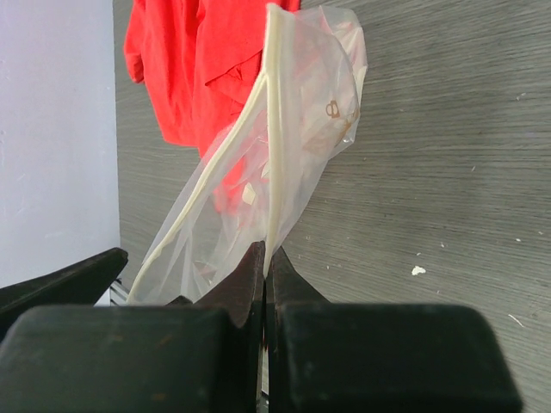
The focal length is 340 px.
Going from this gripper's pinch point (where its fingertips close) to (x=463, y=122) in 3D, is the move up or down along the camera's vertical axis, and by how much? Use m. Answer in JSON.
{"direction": "up", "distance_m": 0.076}

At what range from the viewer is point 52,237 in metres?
0.627

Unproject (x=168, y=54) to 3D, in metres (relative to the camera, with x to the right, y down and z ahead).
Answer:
(-0.128, -0.194, 0.419)

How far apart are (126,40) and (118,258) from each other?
18.43 inches

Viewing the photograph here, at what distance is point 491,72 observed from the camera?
0.207m

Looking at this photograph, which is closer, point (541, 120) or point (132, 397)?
point (132, 397)

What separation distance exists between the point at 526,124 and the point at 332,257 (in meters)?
0.171

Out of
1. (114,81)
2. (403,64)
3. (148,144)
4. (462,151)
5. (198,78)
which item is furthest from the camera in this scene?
(114,81)

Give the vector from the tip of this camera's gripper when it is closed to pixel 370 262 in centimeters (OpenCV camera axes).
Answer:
(8.4, 2.5, 12.9)

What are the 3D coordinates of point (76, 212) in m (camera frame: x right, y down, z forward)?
(-0.376, 0.003, 0.648)

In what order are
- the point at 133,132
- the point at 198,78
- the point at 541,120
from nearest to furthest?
the point at 541,120 → the point at 198,78 → the point at 133,132

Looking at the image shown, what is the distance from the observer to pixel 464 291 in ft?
0.749

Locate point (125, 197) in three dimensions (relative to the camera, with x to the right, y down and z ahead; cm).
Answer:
(-27.7, -2.5, 64.2)

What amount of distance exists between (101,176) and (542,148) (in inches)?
27.15

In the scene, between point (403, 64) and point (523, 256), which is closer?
point (523, 256)

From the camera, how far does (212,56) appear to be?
349 mm

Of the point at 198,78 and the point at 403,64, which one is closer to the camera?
the point at 403,64

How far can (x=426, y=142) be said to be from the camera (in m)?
0.238

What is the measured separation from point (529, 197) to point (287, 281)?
7.18 inches

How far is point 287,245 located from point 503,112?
212 mm

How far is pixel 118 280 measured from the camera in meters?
0.696

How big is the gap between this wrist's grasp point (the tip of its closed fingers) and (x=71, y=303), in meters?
0.117

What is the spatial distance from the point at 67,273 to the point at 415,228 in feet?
0.747

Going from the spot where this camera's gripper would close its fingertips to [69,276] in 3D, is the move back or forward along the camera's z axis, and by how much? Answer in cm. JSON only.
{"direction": "forward", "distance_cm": 2.9}

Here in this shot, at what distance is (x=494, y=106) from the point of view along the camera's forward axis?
20.7 centimetres

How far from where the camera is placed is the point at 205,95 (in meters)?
0.381

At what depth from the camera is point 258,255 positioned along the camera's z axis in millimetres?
125
